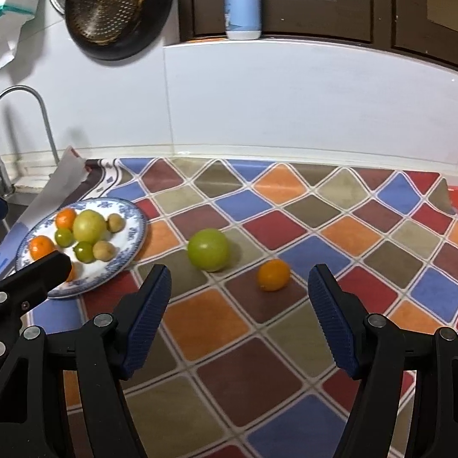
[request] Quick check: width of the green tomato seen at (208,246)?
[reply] 4.8 centimetres
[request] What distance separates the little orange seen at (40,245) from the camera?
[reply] 27.7 centimetres
